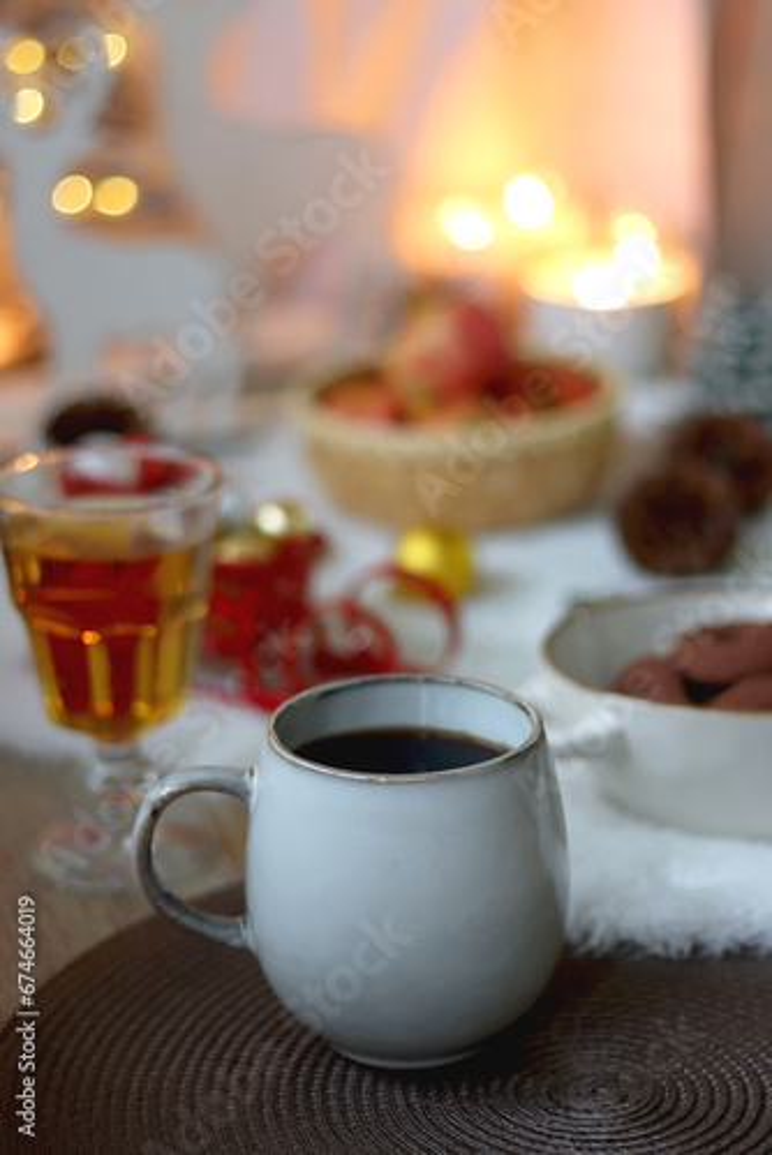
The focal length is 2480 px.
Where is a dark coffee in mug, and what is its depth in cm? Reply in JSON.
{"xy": [398, 751], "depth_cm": 79.2}
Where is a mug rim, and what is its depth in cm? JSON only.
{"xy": [414, 680], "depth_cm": 80.1}
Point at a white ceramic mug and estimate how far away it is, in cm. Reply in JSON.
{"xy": [394, 869], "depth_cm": 74.2}
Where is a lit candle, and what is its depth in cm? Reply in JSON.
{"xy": [606, 301], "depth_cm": 167.4}
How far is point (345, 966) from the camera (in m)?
0.75
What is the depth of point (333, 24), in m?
2.00
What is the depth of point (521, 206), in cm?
211.2
